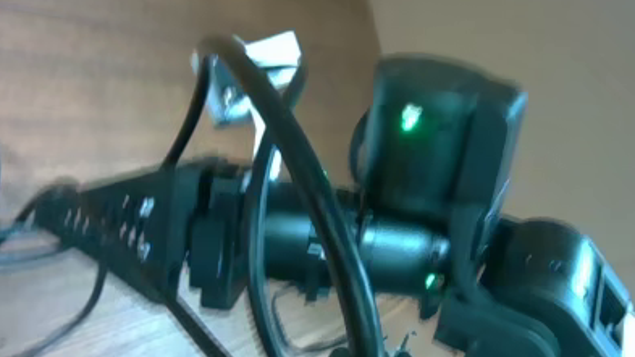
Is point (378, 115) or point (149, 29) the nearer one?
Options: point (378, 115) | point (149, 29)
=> point (378, 115)
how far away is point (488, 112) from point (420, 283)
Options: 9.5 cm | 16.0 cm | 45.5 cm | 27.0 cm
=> 9.5 cm
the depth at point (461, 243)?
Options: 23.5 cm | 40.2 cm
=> 23.5 cm
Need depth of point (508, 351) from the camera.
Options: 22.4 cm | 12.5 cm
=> 22.4 cm
